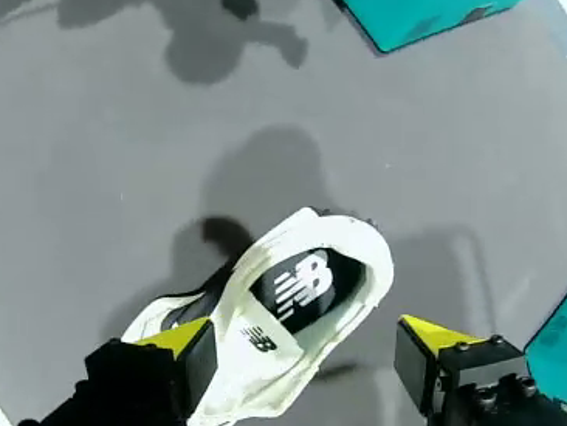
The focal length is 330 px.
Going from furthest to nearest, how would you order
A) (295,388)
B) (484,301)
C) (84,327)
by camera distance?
1. (484,301)
2. (84,327)
3. (295,388)

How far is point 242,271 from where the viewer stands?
0.203m

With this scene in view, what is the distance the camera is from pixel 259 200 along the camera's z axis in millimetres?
287

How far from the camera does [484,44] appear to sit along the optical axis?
0.329 meters

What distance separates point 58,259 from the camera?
26.3 cm

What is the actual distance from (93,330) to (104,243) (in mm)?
86

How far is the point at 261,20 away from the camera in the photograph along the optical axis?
11.71 inches

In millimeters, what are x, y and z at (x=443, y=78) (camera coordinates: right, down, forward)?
(179, -152, 317)

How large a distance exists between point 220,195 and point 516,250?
335mm

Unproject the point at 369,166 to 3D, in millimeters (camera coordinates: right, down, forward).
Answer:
(81, -44, 300)

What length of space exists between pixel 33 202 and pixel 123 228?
0.112 metres

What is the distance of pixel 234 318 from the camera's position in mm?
193

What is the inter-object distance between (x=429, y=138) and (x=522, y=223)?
0.163 metres

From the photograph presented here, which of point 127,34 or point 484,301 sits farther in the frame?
point 484,301

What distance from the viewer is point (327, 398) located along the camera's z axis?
0.283m

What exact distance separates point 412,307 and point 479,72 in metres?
0.291

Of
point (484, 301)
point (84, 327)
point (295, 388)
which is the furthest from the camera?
point (484, 301)

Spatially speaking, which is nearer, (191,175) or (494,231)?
(191,175)

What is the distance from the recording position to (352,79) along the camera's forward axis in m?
0.304

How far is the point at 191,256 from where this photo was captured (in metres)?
0.278

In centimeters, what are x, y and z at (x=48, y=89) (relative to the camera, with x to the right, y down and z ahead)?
(-25.5, -12.9, 26.9)

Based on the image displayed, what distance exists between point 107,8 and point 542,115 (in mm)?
570

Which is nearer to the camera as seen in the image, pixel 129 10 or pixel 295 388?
pixel 295 388
